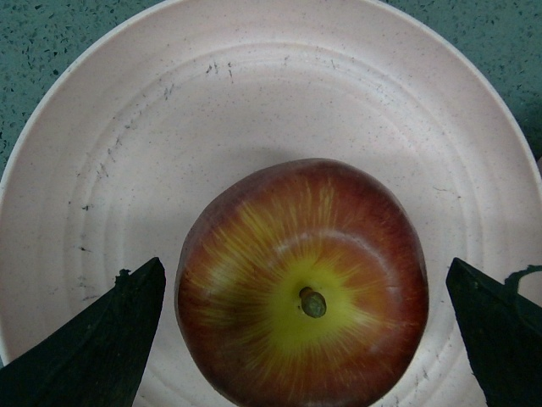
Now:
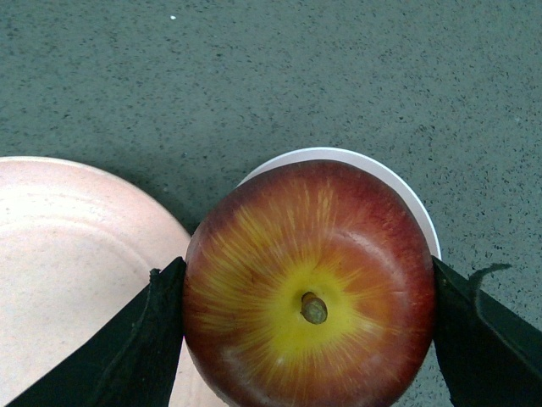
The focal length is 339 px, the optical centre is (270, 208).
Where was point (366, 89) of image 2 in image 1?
out of view
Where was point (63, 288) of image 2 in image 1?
hidden
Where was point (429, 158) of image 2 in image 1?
out of view
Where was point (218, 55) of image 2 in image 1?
out of view
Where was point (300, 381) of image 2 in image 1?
moved
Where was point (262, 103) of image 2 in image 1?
out of view
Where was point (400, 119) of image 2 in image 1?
out of view
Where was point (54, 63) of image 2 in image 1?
out of view
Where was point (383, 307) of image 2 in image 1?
moved
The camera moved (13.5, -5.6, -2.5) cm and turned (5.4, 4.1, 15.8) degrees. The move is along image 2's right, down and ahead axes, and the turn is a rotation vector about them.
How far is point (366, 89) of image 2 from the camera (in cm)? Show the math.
Match in image 1: out of view, so can't triangulate
Estimated depth: about 24.9 cm
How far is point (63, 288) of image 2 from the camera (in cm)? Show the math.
Match in image 1: hidden, so can't triangulate
Estimated depth: about 18.9 cm
